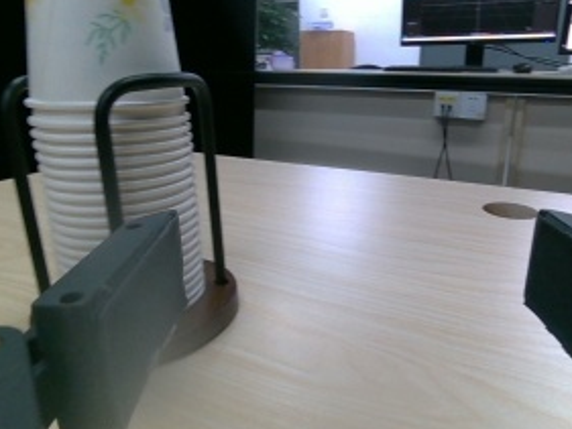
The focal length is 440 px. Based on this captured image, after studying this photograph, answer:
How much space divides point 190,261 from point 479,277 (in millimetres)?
183

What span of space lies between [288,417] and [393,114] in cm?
152.9

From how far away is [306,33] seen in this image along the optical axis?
14.351 feet

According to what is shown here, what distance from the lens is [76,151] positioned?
0.631 ft

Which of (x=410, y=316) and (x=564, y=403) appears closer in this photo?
(x=564, y=403)

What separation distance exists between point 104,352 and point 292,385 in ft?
0.47

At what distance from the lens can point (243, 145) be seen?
1.54m

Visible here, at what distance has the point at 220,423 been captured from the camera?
17.7cm

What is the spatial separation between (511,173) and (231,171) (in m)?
1.23

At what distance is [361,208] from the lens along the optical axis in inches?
16.49

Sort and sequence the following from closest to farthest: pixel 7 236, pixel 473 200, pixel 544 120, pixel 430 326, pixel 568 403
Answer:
pixel 568 403 → pixel 430 326 → pixel 7 236 → pixel 473 200 → pixel 544 120

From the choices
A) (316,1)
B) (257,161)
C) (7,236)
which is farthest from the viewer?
(316,1)

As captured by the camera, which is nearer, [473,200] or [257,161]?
[473,200]

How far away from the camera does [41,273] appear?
236 millimetres

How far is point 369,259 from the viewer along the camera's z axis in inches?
12.34

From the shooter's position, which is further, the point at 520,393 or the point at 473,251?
the point at 473,251

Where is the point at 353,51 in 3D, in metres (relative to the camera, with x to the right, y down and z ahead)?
(0.649, -1.563, 4.170)

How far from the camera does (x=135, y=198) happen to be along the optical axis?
0.20m

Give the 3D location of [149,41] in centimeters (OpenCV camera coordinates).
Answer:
(-6.0, -7.7, 19.8)

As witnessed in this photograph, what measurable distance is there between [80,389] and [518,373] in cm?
19.2

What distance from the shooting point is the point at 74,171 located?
195mm

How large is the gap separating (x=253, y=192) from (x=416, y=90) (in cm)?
122.4

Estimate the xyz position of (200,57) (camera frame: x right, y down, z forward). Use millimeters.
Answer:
(-279, -517, 1467)
